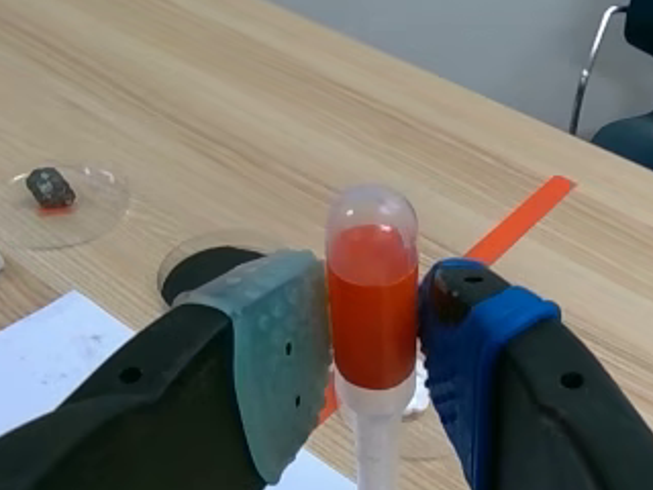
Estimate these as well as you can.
1. Can you tell how far point (x=235, y=446) is from the camera?
About 0.101 m
2. If you measured from the camera, how much farther would point (x=229, y=5) be than point (x=58, y=362)?
About 0.358 m
3. Is it the case that point (x=466, y=384) is closer to the camera than point (x=527, y=76)?
Yes
